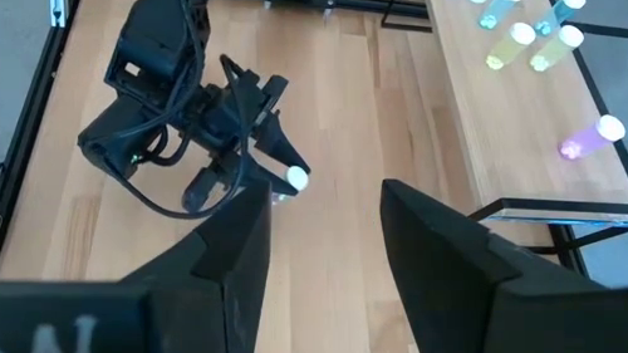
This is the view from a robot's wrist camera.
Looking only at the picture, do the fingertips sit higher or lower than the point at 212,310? In the picture, the fingertips appear higher than the point at 212,310.
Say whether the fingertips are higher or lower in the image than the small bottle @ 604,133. The fingertips are lower in the image.
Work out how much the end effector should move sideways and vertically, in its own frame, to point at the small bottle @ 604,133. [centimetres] The sideways and vertical offset from the gripper's axis to the small bottle @ 604,133 is 33 centimetres to the right and 9 centimetres down.
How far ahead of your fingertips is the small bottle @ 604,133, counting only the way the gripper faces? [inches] Along where the gripper points, the separation between its tips and the small bottle @ 604,133 is 11 inches.
